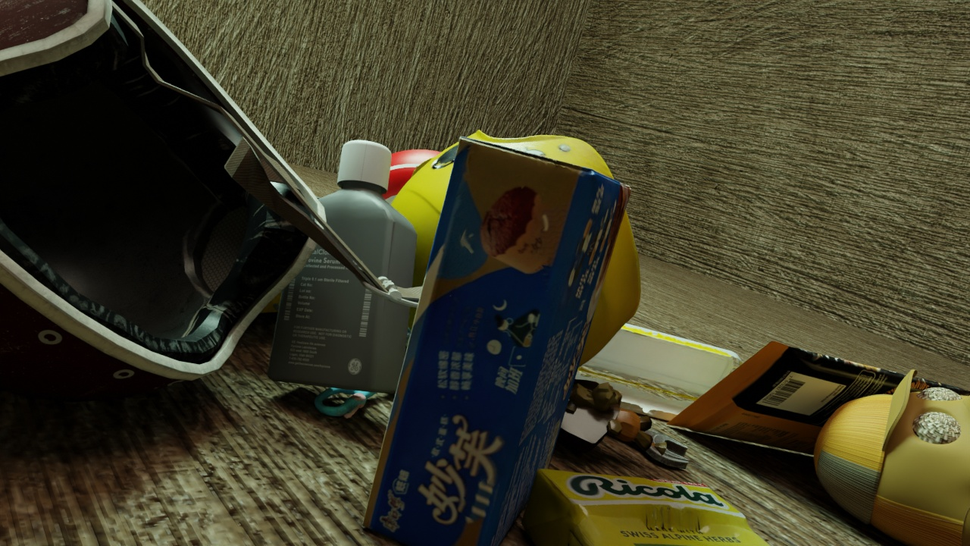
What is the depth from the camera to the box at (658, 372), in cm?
70.4
